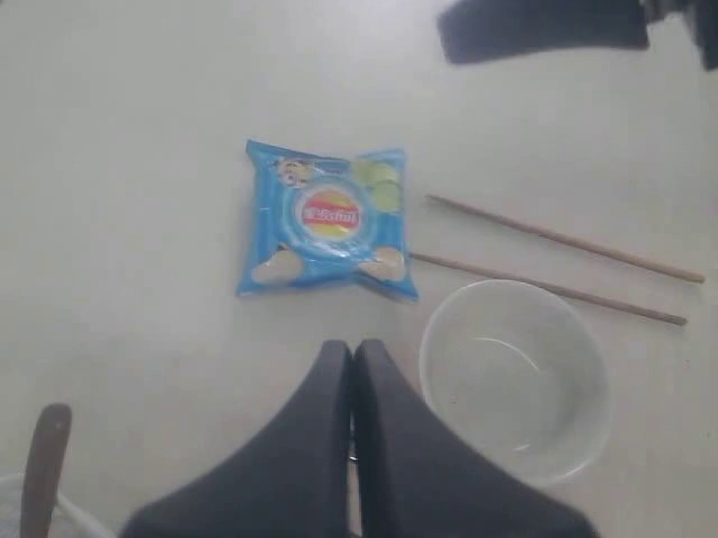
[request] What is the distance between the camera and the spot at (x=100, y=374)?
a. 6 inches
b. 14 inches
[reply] b. 14 inches
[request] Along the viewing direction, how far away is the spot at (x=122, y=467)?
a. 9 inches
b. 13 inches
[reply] b. 13 inches
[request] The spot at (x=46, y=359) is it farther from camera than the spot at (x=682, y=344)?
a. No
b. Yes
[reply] a. No
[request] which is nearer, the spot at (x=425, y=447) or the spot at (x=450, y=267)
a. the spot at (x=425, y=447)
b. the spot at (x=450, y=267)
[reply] a. the spot at (x=425, y=447)
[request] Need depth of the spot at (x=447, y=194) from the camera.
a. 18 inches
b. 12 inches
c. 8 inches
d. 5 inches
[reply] a. 18 inches
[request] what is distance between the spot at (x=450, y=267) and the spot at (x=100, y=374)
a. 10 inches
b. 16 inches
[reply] a. 10 inches
